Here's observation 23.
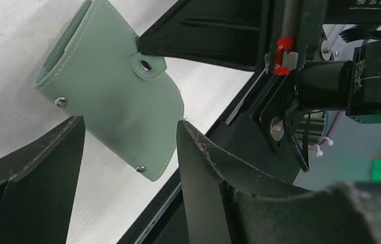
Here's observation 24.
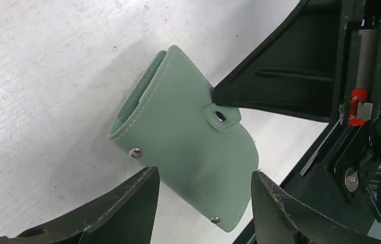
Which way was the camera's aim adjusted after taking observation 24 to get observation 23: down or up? down
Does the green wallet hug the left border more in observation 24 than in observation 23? no
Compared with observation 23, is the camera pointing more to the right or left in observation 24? left
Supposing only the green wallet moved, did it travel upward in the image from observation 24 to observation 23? yes
